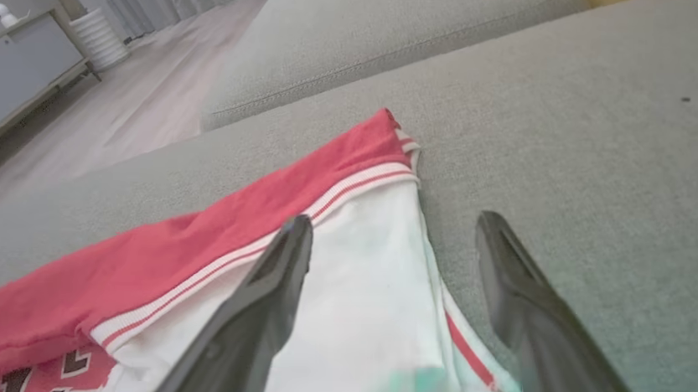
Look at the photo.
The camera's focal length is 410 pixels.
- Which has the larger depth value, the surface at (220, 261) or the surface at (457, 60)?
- The surface at (457, 60).
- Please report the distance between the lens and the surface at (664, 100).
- 19.9cm.
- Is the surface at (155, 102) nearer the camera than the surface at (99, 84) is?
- Yes.
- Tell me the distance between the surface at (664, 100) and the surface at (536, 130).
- 6.6cm.
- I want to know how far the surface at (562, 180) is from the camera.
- 18.3cm.
